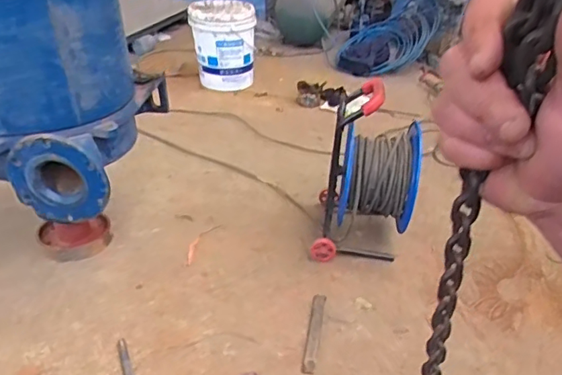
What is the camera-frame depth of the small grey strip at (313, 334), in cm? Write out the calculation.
Edge pixels: (320, 294), (307, 374)
Physical size across the view ≈ 18.7 cm
Apparent size = √((320 - 307)² + (374 - 294)²) = 81 px
Focal length ≈ 520 px
Depth = focal length × physical size / apparent size = 520 × 18.7 / 81 = 120.0 cm
